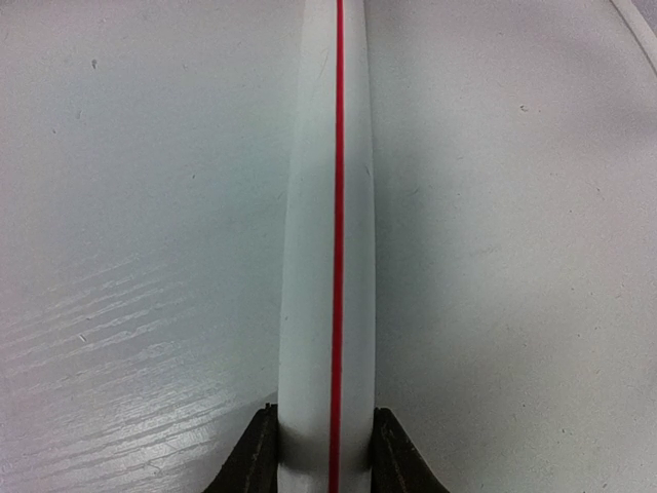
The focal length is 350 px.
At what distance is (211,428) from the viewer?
88mm

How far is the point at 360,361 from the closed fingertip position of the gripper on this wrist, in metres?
0.02

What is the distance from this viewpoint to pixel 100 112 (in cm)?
10.5

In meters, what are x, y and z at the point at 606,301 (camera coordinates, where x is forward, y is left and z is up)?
(0.123, -0.130, -0.025)

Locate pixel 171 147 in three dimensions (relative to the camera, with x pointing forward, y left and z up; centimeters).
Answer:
(10.6, 4.9, 3.3)

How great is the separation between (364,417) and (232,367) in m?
0.04

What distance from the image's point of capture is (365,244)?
0.10m

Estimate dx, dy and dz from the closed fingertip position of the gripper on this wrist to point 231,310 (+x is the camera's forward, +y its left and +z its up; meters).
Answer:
(0.003, 0.028, 0.033)

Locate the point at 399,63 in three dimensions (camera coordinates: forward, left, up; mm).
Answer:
(133, -33, 77)

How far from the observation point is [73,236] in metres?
0.09

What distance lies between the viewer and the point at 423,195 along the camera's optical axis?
0.12 m

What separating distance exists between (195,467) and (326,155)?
10.3cm

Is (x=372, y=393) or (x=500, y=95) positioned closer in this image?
(x=372, y=393)

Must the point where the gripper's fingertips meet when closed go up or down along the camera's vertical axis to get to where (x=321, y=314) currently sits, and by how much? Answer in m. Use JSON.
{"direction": "up", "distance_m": 0.033}

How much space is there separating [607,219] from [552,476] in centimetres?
12.2

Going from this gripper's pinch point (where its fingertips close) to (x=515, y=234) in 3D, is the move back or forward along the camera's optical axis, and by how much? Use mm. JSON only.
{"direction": "forward", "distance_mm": 27}

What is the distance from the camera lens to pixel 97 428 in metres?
0.08

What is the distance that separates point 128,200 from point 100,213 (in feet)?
0.04

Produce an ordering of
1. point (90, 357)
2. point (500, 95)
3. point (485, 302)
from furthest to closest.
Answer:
1. point (500, 95)
2. point (485, 302)
3. point (90, 357)

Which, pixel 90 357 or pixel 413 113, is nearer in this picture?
pixel 90 357

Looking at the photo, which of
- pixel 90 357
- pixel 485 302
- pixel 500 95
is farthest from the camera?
pixel 500 95

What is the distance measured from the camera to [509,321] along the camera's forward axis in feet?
0.37

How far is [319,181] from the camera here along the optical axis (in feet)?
0.35

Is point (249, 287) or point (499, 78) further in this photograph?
point (499, 78)

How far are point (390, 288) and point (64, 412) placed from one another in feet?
0.36

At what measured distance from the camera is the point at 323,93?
0.12 m

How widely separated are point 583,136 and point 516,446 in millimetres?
156
